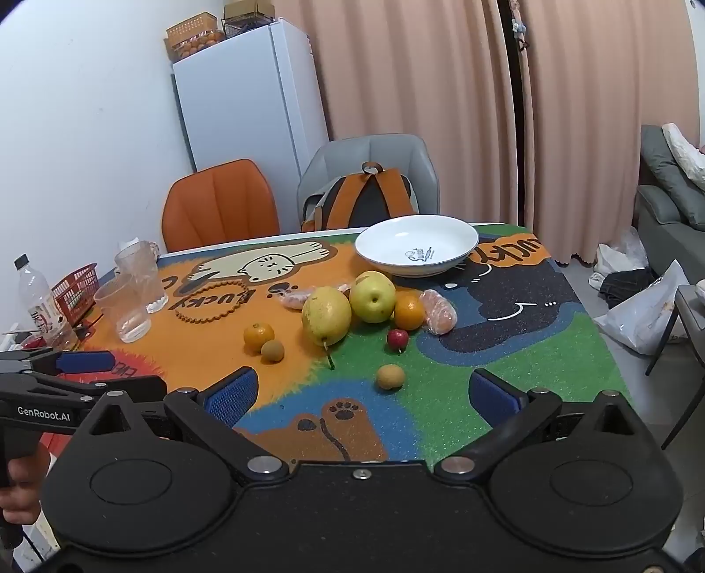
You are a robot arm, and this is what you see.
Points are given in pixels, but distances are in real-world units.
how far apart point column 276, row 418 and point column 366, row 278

Estimated: 19.1 centimeters.

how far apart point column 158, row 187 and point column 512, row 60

Estimated: 172.8 centimeters.

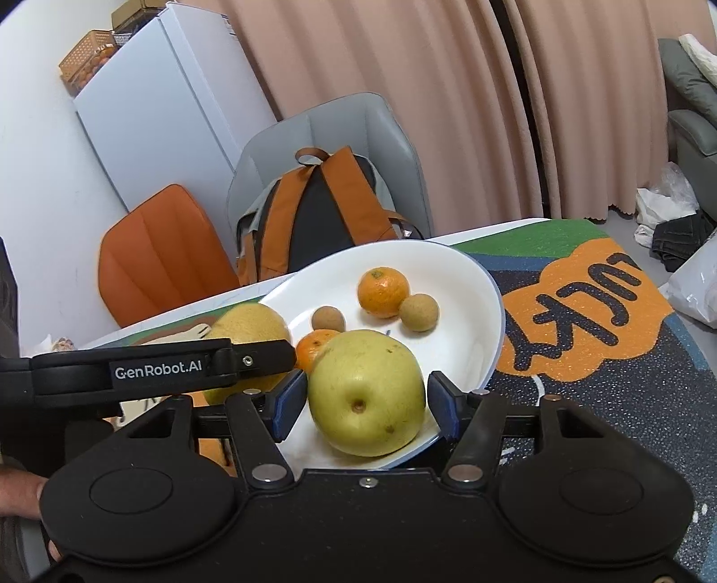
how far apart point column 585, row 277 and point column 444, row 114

Estimated: 116.7 centimeters.

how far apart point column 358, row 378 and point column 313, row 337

Estimated: 9.1 centimeters.

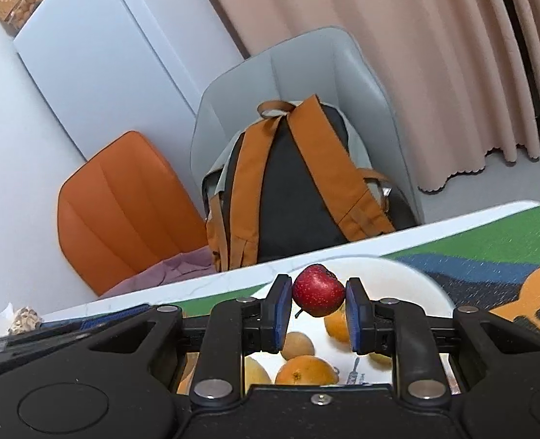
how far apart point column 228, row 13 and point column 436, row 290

Estimated: 128.8 centimeters.

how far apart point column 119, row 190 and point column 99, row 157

Estimated: 13.9 centimeters.

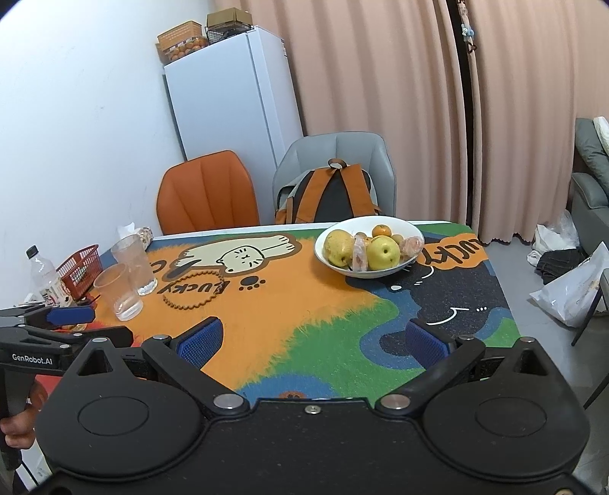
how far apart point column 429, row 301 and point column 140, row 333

Estimated: 51.2 centimeters.

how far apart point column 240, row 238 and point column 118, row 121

Estimated: 83.8 centimeters.

